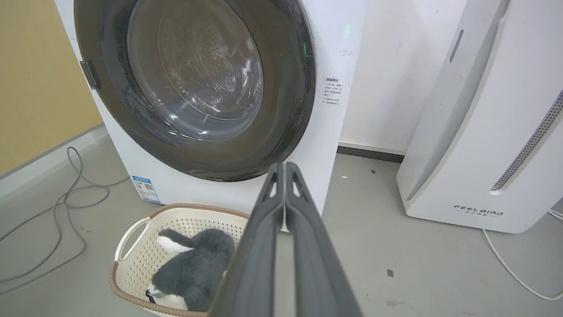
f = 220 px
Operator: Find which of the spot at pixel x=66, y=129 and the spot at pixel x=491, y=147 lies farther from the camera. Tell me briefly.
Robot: The spot at pixel x=66, y=129 is deeper.
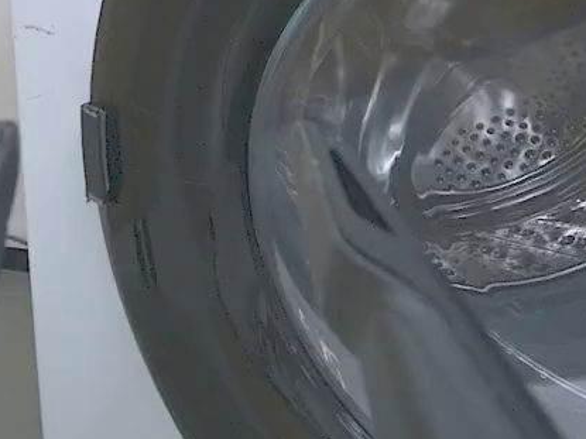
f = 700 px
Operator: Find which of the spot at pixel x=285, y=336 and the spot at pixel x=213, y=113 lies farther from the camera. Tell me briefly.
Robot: The spot at pixel x=285, y=336 is deeper.
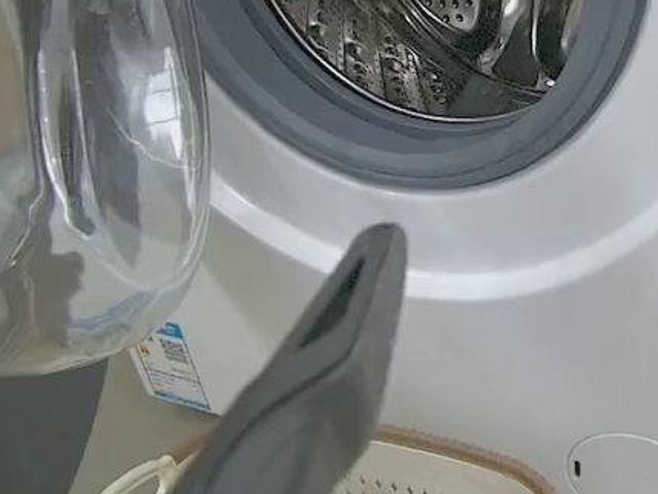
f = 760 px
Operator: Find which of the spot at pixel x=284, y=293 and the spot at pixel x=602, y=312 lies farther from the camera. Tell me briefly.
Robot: The spot at pixel x=284, y=293 is deeper.
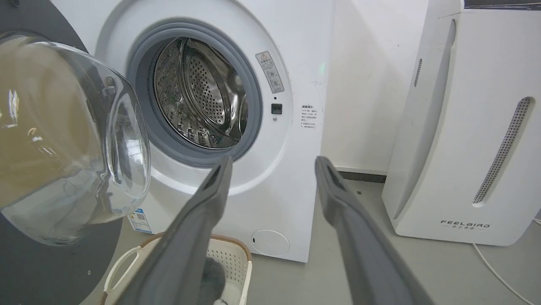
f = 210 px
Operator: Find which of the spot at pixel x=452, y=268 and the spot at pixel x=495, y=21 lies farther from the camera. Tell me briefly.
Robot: The spot at pixel x=452, y=268 is deeper.
